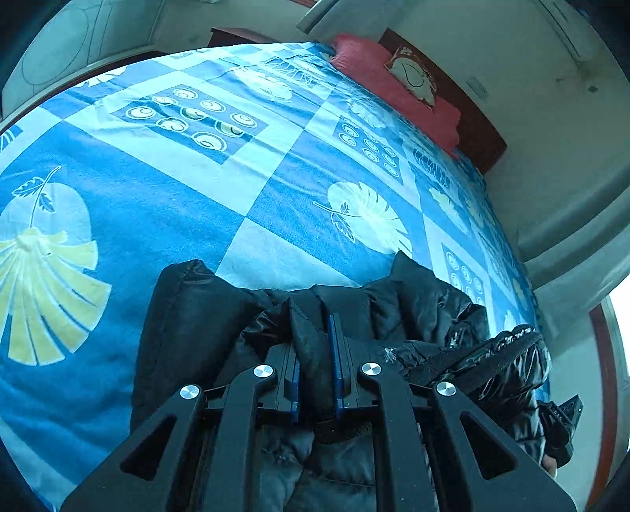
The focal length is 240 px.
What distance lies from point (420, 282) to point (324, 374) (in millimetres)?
157

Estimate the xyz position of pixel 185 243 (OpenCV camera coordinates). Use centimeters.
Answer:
(-8.7, -1.2, 14.0)

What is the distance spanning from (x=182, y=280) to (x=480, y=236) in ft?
2.332

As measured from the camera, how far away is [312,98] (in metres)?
0.409

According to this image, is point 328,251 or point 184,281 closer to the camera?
point 184,281

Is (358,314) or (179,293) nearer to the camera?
(179,293)

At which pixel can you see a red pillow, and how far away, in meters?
(394, 83), 0.846 meters

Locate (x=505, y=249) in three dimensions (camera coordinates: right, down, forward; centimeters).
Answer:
(76.8, -5.3, 76.8)

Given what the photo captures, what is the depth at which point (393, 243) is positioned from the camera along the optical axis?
0.282 m

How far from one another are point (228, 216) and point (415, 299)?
6.75 inches

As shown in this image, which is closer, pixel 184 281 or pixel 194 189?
pixel 184 281

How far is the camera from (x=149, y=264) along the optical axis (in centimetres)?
11.8

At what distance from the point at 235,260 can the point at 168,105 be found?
0.213 metres

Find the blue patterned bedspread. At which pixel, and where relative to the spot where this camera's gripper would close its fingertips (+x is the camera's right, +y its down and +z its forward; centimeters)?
[165, 197], offset (-11.1, -8.2, 1.4)

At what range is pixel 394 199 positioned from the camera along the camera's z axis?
34.9cm

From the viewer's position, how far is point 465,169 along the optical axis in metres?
1.091

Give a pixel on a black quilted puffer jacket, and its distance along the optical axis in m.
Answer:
[197,315], 0.094 m

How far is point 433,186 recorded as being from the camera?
1.701 feet

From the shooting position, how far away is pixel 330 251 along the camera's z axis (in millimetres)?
213

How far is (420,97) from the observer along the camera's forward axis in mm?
895
